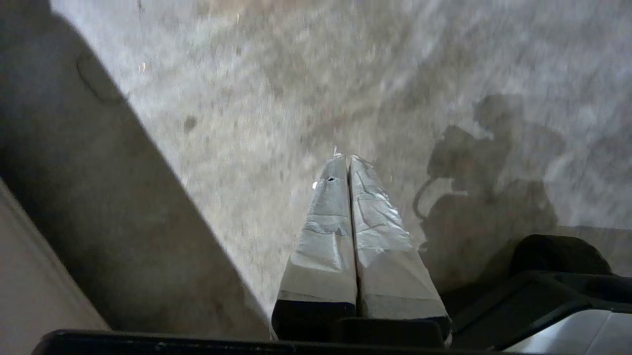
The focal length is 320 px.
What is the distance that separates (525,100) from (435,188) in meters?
0.19

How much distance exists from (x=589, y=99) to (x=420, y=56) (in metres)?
0.26

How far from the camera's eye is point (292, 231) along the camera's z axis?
0.54m

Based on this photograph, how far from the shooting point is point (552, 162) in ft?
1.64

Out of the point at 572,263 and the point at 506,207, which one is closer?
the point at 572,263

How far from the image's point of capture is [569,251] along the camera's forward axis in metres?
0.43

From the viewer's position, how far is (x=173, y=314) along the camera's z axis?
57.4 centimetres

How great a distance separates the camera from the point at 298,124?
20.04 inches

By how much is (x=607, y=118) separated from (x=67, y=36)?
2.794ft

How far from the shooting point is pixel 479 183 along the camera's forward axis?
0.51 metres

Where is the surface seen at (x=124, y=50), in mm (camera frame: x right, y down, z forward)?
(-306, -207, 506)

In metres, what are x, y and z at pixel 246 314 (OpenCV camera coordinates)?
(-0.125, 0.238, 0.567)

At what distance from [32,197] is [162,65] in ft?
1.09

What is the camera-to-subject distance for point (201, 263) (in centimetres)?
55.6

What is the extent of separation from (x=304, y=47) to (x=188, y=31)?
0.596ft

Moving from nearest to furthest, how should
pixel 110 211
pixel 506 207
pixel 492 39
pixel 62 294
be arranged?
pixel 62 294 → pixel 492 39 → pixel 506 207 → pixel 110 211

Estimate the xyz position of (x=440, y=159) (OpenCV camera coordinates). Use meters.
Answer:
(0.197, -0.035, 0.507)

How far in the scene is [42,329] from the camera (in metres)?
0.38

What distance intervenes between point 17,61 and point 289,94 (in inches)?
17.66

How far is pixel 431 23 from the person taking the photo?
475 mm

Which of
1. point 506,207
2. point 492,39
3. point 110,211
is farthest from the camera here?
point 110,211

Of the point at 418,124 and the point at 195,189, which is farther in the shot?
the point at 195,189

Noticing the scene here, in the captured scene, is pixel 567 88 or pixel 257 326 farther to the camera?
pixel 257 326
